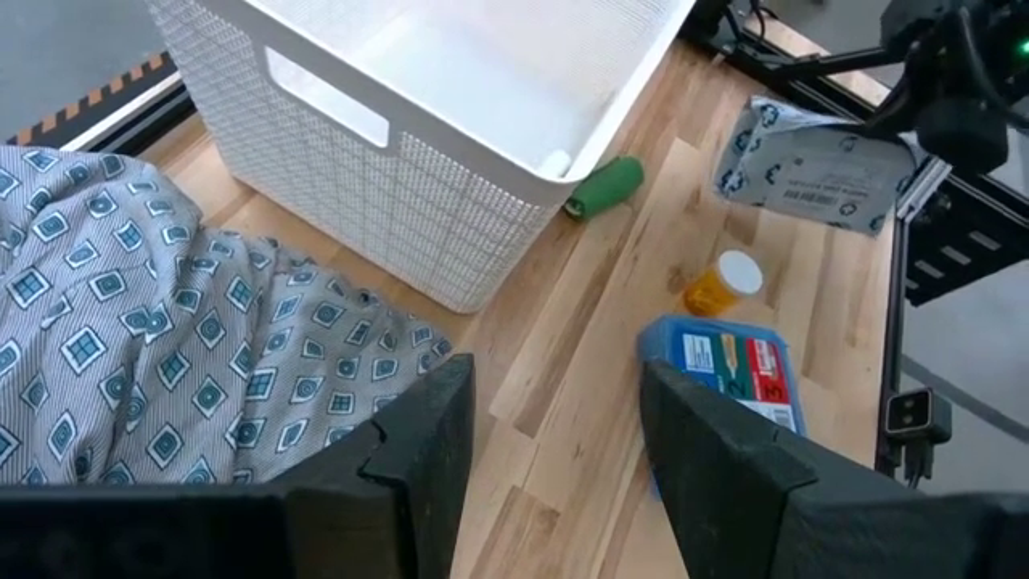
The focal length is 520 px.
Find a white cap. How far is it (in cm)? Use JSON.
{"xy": [737, 267], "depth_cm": 47.8}
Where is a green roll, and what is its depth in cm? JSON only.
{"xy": [613, 182], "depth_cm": 53.9}
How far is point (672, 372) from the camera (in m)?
0.098
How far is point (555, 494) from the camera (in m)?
0.408
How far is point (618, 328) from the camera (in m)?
0.493
